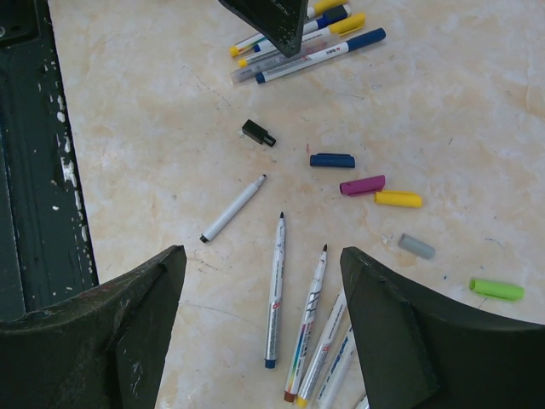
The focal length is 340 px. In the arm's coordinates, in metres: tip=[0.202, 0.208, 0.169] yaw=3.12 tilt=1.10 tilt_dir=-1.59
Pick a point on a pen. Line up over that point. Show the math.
Pen: pixel (244, 196)
Going straight down, the gripper lands at: (265, 268)
Offset right in the image: about -0.019 m
Offset up in the image: about 0.066 m
Image right, in the arm's axes = (cos(yaw), sin(yaw)) = (cos(3.12), sin(3.12)) = (-1.000, 0.022)
Image up, in the arm's axes = (-sin(yaw), cos(yaw)) = (-0.022, -1.000)
Move = offset right * image right + offset up * image up = -0.019 * (-1.000, 0.022) + 0.066 * (-0.022, -1.000) = (0.018, -0.066) m
New position = tip + move = (0.202, 0.208) + (0.018, -0.066) = (0.220, 0.142) m
Length of the move = sqrt(0.018^2 + (-0.066)^2) = 0.068 m
Lined up before the move (within 0.02 m)? 0.068 >= 0.02, so no
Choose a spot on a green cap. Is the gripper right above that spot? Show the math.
Green cap: pixel (504, 291)
Going straight down, the gripper lands at: (265, 268)
Offset right in the image: about 0.209 m
Offset up in the image: about -0.019 m
Image right, in the arm's axes = (cos(yaw), sin(yaw)) = (cos(3.12), sin(3.12)) = (-1.000, 0.022)
Image up, in the arm's axes = (-sin(yaw), cos(yaw)) = (-0.022, -1.000)
Move = offset right * image right + offset up * image up = 0.209 * (-1.000, 0.022) + (-0.019) * (-0.022, -1.000) = (-0.209, 0.024) m
New position = tip + move = (0.202, 0.208) + (-0.209, 0.024) = (-0.007, 0.232) m
Length of the move = sqrt((-0.209)^2 + 0.024^2) = 0.210 m
Lined up (within 0.02 m)? 0.210 >= 0.02, so no
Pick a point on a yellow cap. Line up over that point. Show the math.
Yellow cap: pixel (347, 25)
Going straight down, the gripper lands at: (265, 268)
Offset right in the image: about 0.082 m
Offset up in the image: about 0.247 m
Image right, in the arm's axes = (cos(yaw), sin(yaw)) = (cos(3.12), sin(3.12)) = (-1.000, 0.022)
Image up, in the arm's axes = (-sin(yaw), cos(yaw)) = (-0.022, -1.000)
Move = offset right * image right + offset up * image up = 0.082 * (-1.000, 0.022) + 0.247 * (-0.022, -1.000) = (-0.087, -0.245) m
New position = tip + move = (0.202, 0.208) + (-0.087, -0.245) = (0.115, -0.037) m
Length of the move = sqrt((-0.087)^2 + (-0.245)^2) = 0.260 m
Lined up before the move (within 0.02 m)? 0.260 >= 0.02, so no
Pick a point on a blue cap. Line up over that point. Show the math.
Blue cap: pixel (322, 159)
Going straight down, the gripper lands at: (265, 268)
Offset right in the image: about 0.053 m
Offset up in the image: about 0.100 m
Image right, in the arm's axes = (cos(yaw), sin(yaw)) = (cos(3.12), sin(3.12)) = (-1.000, 0.022)
Image up, in the arm's axes = (-sin(yaw), cos(yaw)) = (-0.022, -1.000)
Move = offset right * image right + offset up * image up = 0.053 * (-1.000, 0.022) + 0.100 * (-0.022, -1.000) = (-0.055, -0.099) m
New position = tip + move = (0.202, 0.208) + (-0.055, -0.099) = (0.147, 0.109) m
Length of the move = sqrt((-0.055)^2 + (-0.099)^2) = 0.113 m
Lined up before the move (within 0.02 m)? 0.113 >= 0.02, so no
